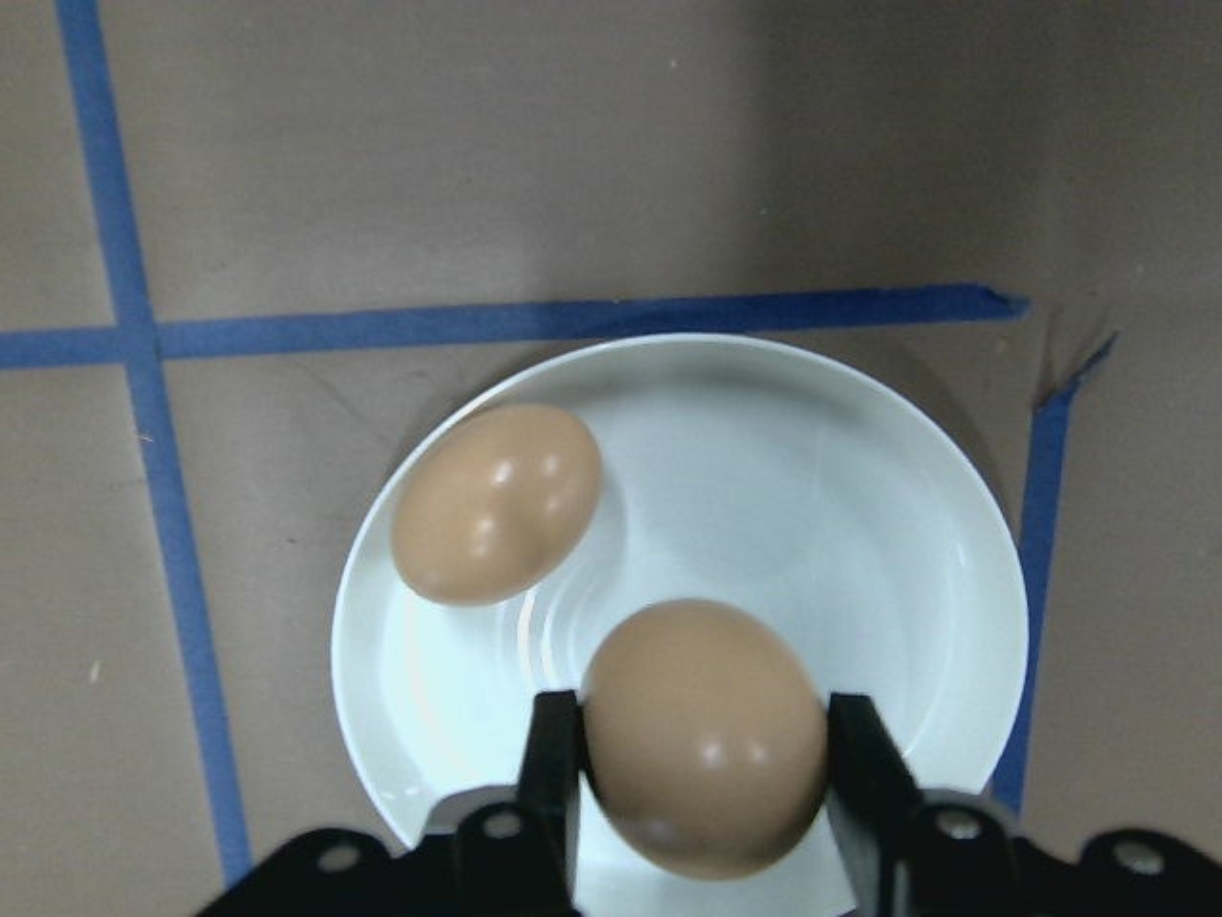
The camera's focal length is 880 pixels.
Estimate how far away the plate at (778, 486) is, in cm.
22.6
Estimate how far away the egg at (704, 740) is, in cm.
13.7
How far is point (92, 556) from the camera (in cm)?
24.3
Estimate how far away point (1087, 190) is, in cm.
21.8
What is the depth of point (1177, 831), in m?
0.27
